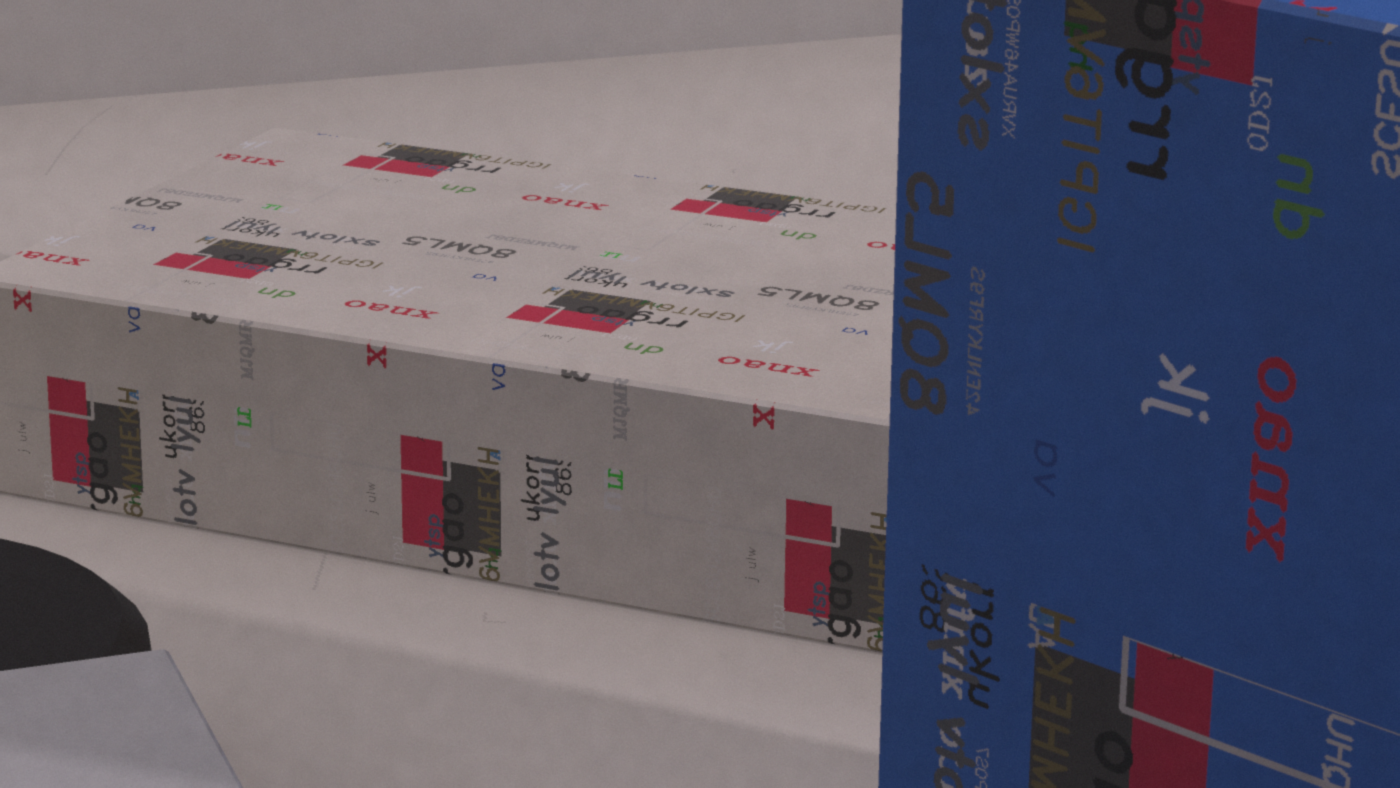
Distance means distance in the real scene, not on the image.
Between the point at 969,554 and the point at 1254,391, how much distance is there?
43 millimetres

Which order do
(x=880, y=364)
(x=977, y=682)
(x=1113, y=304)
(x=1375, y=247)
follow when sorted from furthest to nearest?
(x=880, y=364) → (x=977, y=682) → (x=1113, y=304) → (x=1375, y=247)

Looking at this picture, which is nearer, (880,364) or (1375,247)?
(1375,247)

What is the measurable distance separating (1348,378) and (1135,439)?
2.7 cm

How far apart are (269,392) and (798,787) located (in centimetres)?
13.7

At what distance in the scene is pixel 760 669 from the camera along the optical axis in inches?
22.85

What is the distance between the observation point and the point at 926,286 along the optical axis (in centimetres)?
36.0

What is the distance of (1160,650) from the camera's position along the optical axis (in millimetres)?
350

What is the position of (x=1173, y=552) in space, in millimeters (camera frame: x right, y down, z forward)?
(47, 16, 346)

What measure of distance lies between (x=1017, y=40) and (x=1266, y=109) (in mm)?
30

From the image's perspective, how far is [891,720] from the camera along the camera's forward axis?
14.91 inches

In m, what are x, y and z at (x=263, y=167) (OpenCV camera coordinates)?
(-0.089, -0.046, 0.708)

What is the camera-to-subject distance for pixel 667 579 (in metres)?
0.599

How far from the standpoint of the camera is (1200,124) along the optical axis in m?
0.330

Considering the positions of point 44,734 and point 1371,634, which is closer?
point 1371,634

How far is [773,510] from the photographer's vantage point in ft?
1.922

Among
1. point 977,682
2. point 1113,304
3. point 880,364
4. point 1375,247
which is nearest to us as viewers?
point 1375,247

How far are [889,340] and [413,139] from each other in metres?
0.297

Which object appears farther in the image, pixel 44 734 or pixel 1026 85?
pixel 44 734

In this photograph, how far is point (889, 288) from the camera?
0.638m

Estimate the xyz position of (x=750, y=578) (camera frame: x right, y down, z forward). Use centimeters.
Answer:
(0.9, 3.1, 59.2)

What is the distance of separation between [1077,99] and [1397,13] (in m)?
0.035

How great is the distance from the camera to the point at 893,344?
36.5cm
